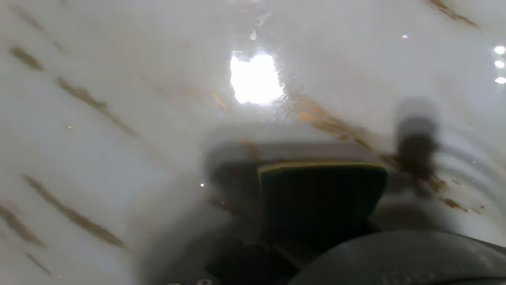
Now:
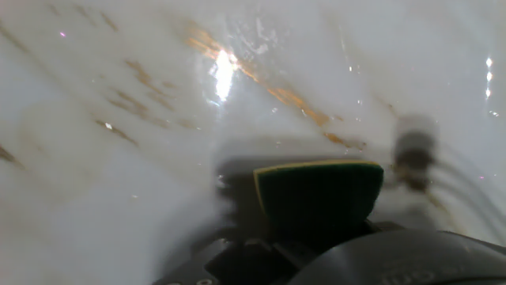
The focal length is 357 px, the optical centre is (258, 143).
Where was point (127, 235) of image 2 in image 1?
out of view
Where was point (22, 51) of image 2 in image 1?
[129, 135]
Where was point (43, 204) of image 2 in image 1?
out of view
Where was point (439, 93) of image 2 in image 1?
out of view
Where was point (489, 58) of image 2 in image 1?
out of view
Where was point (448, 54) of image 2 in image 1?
out of view
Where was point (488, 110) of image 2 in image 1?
out of view
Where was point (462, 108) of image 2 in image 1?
out of view
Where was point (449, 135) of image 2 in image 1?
out of view
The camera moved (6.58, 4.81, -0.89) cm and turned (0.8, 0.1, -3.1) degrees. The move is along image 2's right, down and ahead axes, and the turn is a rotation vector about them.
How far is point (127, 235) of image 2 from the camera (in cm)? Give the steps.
In image 1: out of view, so can't triangulate
Depth by eye: about 22.4 cm
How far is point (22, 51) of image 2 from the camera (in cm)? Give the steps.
In image 1: (129, 135)
Lens distortion: small
With the camera's turn undone = (129, 135) rotated by (-0.8, -0.1, 3.1) degrees = (129, 133)
Parallax in x = 129 - 22 = 107 px
Pixels from centre = 129 - 258 = -129 px
Depth = (focal length * move right - pixels from centre * move ahead) / parallax = (357 * 6.58 - (-129) * (-0.89)) / 107 = (2349.06 - 114.81) / 107 = 2234.25 / 107 = 20.9 cm
